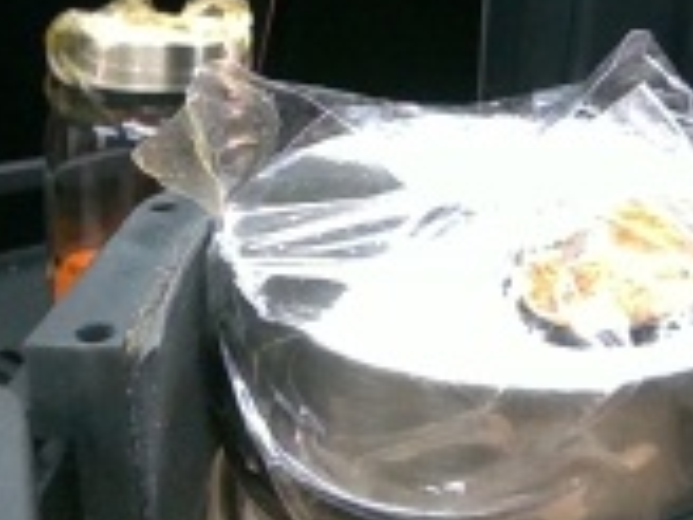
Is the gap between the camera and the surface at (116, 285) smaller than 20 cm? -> yes
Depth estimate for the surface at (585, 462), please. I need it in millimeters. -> 67 mm
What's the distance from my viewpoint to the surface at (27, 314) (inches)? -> 13 in
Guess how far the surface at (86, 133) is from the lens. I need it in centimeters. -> 25 cm
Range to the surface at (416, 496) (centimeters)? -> 7 cm
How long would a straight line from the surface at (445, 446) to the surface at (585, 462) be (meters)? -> 0.01 m
